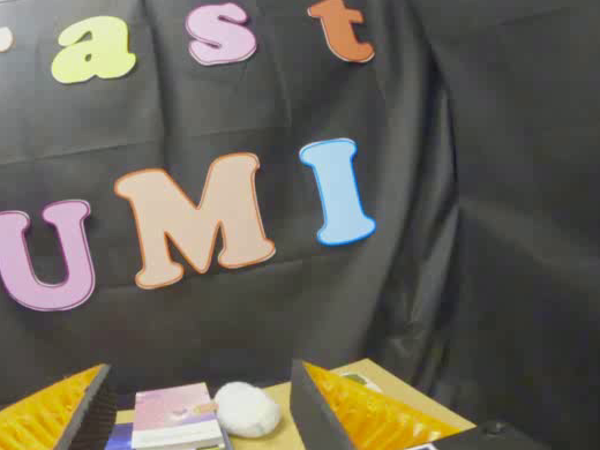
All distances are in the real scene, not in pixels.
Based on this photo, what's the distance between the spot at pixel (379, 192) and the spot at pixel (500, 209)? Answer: Estimated: 14 inches.
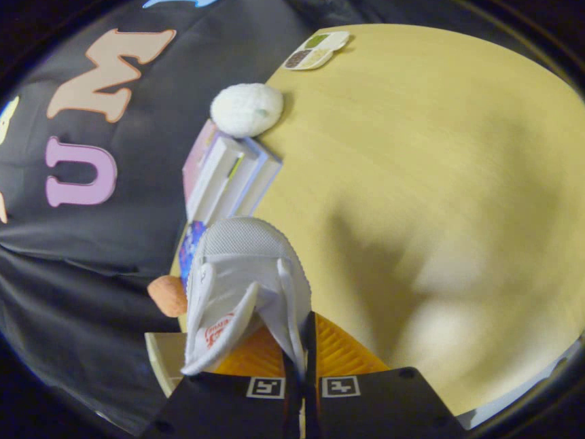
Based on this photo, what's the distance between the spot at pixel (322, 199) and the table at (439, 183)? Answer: Estimated: 6 inches.
